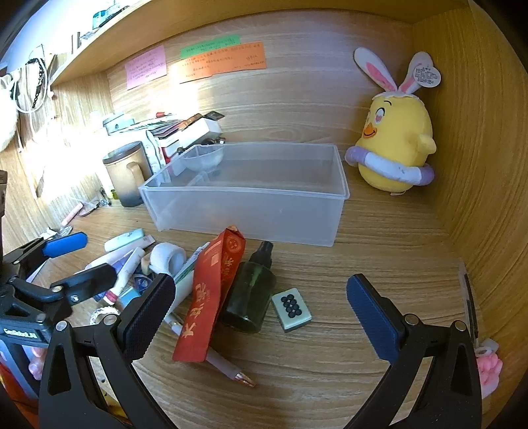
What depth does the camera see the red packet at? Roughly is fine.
Looks like 0.15 m.
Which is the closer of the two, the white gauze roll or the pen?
The pen is in front.
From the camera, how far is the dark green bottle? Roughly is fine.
Looks like 0.15 m.
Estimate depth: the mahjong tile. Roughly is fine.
0.16 m.
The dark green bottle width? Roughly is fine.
It measures about 0.03 m.
